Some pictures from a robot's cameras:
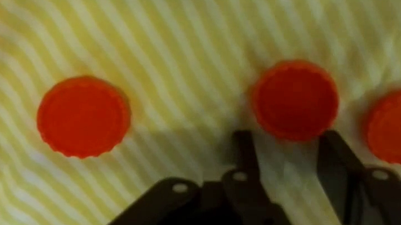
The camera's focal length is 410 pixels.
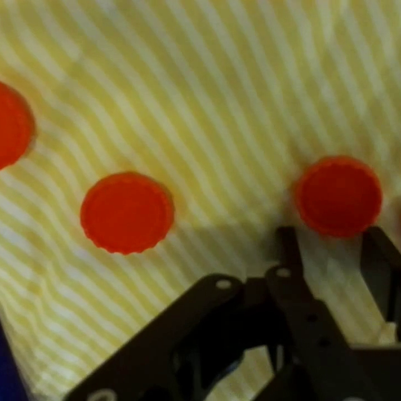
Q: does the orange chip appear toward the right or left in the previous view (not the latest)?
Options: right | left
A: left
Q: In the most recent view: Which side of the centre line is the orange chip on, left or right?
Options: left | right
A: left
